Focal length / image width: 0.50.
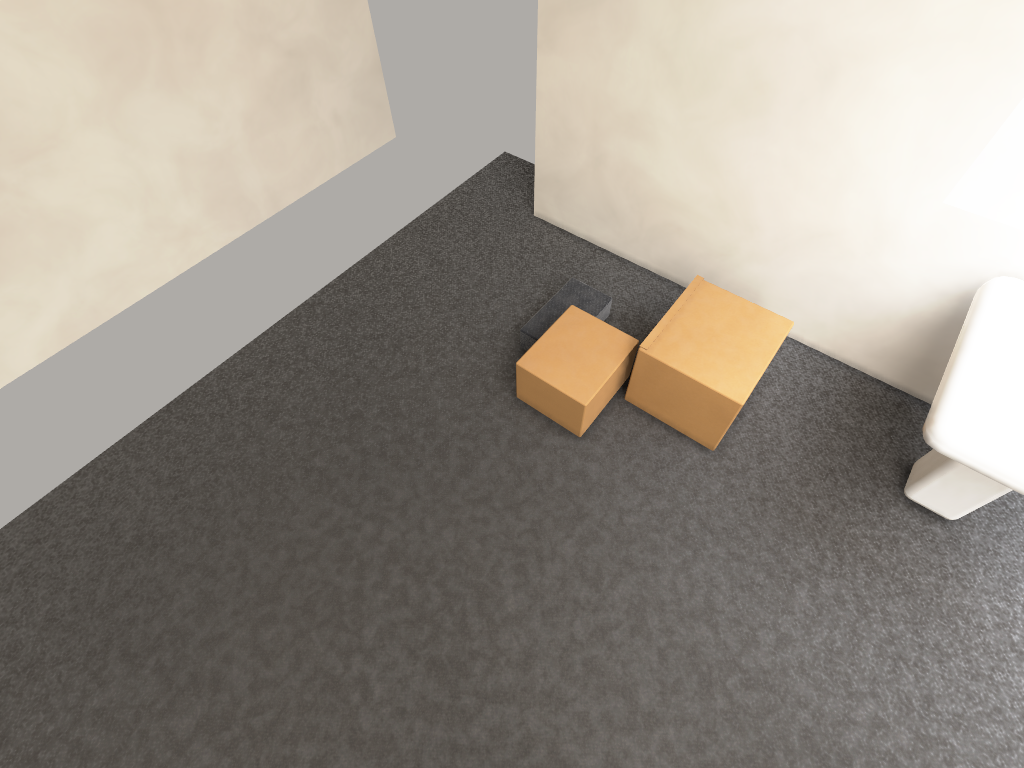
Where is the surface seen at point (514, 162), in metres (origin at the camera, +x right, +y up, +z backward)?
(0.015, 1.317, -3.131)

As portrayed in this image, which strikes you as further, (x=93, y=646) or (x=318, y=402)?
(x=318, y=402)

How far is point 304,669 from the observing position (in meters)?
1.633

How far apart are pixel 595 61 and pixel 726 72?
52.1cm

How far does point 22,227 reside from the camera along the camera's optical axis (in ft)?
6.706

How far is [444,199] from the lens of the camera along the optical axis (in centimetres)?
294.3

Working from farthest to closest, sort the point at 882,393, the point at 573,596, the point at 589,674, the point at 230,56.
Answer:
1. the point at 230,56
2. the point at 882,393
3. the point at 573,596
4. the point at 589,674

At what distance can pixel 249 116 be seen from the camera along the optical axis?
8.274 feet

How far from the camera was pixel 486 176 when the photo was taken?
10.032 feet

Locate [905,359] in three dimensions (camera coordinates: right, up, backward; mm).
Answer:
(1549, 96, -2073)

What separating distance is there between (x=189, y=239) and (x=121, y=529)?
1427 mm

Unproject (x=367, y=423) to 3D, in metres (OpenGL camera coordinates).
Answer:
(-0.584, -0.160, -2.130)

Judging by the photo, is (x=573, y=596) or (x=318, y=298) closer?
(x=573, y=596)

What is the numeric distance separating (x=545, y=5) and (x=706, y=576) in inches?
85.87

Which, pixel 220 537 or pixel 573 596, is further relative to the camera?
pixel 220 537

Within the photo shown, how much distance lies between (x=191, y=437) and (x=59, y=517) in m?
0.497

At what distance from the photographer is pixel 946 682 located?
158.3 cm

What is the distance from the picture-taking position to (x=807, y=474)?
6.465 feet

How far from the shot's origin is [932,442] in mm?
1370

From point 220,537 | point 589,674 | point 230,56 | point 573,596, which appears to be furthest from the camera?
point 230,56

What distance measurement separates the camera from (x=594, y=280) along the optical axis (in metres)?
2.565

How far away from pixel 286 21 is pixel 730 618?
3.086 metres

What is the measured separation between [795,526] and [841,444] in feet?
1.390
